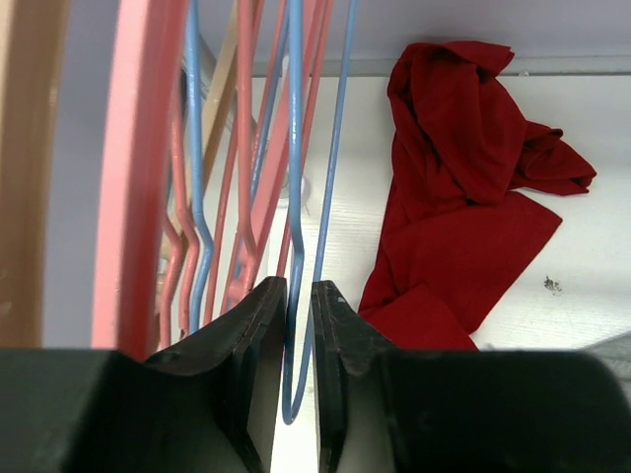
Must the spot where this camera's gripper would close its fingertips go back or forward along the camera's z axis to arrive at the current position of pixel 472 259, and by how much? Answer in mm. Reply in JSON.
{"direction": "forward", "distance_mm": 285}

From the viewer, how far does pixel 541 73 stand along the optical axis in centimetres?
47.5

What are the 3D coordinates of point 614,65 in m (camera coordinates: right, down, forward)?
(0.364, -0.212, 0.458)

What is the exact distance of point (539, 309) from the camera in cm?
42.3

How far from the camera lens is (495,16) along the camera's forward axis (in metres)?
0.422

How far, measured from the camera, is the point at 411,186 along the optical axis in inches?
17.61

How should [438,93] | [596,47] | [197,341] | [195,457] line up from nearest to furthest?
[195,457]
[197,341]
[438,93]
[596,47]

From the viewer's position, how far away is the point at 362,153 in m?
0.499

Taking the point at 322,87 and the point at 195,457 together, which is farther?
the point at 322,87

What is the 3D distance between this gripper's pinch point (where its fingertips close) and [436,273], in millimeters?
316

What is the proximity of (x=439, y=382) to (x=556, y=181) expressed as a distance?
48.5cm

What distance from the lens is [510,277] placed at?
0.432 metres

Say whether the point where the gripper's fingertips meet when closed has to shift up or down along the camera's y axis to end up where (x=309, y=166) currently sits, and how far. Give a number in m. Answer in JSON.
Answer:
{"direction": "up", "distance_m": 0.118}

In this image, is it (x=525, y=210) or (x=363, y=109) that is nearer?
(x=525, y=210)

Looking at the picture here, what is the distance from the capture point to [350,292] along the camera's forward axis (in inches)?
18.41

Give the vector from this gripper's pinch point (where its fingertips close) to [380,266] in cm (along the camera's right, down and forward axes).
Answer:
(8.5, 1.1, 29.7)

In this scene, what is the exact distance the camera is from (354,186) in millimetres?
493

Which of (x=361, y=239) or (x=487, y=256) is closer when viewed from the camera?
(x=487, y=256)

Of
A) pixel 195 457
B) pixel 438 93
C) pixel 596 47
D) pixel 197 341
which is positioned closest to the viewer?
pixel 195 457

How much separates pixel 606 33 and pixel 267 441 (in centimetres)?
55.4

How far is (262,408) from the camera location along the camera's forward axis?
91 millimetres

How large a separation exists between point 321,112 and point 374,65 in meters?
0.095

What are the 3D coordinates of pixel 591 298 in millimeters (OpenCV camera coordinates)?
(305, 61, 415)

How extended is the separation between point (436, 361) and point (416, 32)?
0.516m

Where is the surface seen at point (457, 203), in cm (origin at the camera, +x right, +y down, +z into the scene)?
(16.5, -4.4, 43.4)

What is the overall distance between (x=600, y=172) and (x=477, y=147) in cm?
16.5
